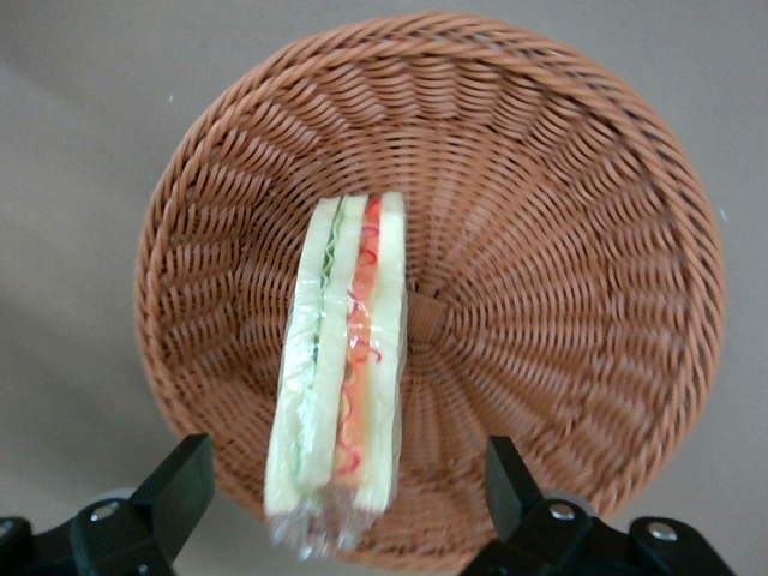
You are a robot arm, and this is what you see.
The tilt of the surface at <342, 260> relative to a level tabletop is 44 degrees.
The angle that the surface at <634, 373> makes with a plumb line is 24 degrees.
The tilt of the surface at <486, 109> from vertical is 30 degrees.
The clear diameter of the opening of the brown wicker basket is 0.271 m.
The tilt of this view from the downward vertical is 15 degrees.
